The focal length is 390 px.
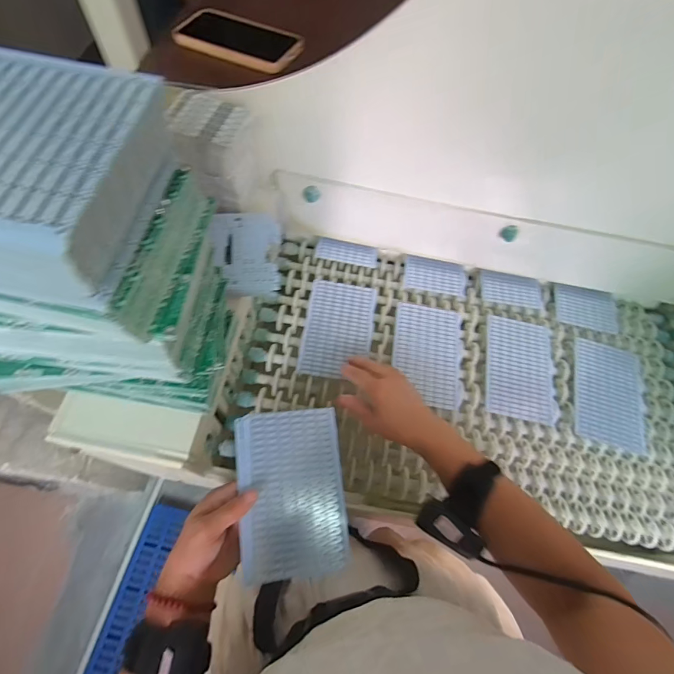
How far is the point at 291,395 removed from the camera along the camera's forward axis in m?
0.56

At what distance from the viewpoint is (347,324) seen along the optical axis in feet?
1.97

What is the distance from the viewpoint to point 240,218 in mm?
518

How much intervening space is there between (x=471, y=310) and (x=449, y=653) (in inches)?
18.99

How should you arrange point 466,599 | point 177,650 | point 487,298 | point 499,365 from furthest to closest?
point 487,298 > point 499,365 > point 466,599 > point 177,650

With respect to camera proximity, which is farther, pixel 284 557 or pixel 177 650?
pixel 284 557

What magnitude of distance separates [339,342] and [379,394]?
14.5 centimetres

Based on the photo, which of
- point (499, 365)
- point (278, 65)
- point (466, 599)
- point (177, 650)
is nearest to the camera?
point (177, 650)

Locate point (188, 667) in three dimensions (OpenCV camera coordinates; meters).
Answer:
(-0.124, 0.277, 0.331)

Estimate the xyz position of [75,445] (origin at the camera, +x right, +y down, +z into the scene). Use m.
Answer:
(-0.285, 0.119, 0.425)

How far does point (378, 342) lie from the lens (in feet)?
2.00

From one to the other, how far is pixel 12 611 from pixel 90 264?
1.79 meters

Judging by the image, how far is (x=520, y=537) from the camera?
1.297 ft

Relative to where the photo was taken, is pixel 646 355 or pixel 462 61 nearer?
pixel 462 61

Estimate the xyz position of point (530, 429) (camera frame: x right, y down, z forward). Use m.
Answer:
(0.282, 0.135, 0.566)

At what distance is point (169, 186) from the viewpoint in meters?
0.21

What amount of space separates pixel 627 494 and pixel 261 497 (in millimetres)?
503

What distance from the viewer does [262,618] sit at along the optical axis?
0.41 metres

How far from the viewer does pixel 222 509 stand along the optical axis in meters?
0.40

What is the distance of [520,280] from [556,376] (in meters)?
0.17

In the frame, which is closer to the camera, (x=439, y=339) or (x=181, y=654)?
(x=181, y=654)

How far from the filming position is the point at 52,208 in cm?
14.3

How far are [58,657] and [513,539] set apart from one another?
1460 mm
